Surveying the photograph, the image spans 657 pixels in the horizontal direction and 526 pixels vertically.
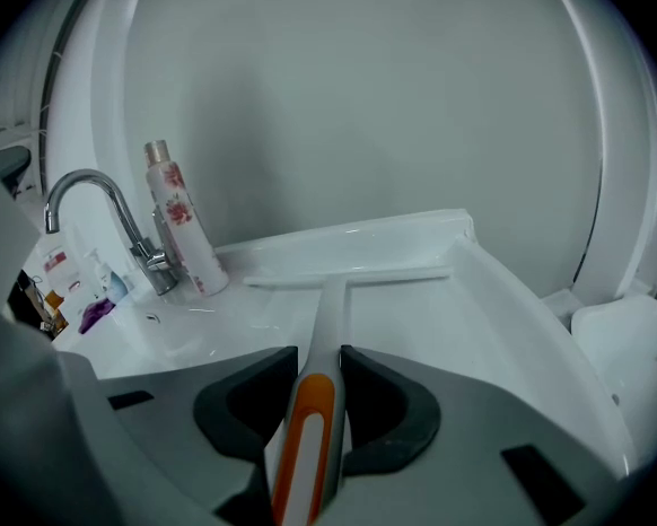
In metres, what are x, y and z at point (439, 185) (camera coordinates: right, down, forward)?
(0.222, -0.153, 0.291)

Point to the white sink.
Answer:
(489, 300)

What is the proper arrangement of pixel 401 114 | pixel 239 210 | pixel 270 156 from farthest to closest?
pixel 239 210
pixel 270 156
pixel 401 114

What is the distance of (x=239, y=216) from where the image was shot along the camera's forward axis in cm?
36.7

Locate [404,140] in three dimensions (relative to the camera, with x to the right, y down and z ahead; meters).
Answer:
(0.142, -0.224, 0.261)

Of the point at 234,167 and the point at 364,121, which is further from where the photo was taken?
the point at 234,167

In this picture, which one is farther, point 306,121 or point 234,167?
point 234,167

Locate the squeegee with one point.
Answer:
(315, 347)

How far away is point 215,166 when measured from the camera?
1.033 feet

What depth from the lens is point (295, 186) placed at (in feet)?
1.065

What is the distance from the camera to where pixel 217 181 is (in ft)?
1.084

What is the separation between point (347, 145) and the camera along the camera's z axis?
0.278 m

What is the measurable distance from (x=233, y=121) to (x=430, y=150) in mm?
401

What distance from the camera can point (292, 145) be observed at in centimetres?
28.6

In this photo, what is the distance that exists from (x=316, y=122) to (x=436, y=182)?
0.838 ft

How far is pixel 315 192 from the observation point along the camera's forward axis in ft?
1.074

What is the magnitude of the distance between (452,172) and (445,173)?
0.60 inches

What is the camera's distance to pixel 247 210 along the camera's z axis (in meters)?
0.358

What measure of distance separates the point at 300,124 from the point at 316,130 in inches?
1.30
